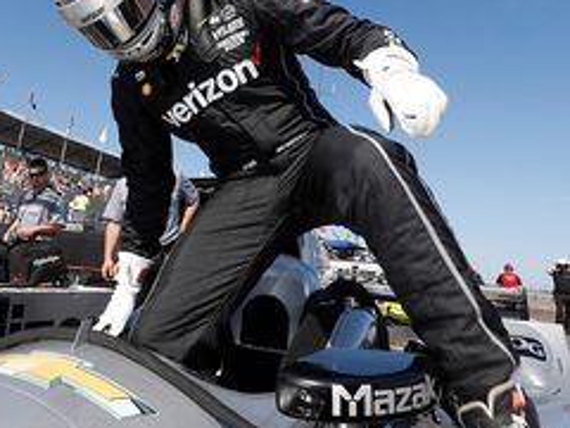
narrower than 0.08 meters, the white glove @ (402,91)? (yes/no)
No.
Who's closer to the camera, the white glove @ (402,91) or the black racing suit? Reply in plain English.
The white glove is the nearer one.
Estimate the true distance between the white glove @ (402,91) and the black racing suit @ (283,174). Reply in plain English.
Roughly 0.39 meters in a straight line.
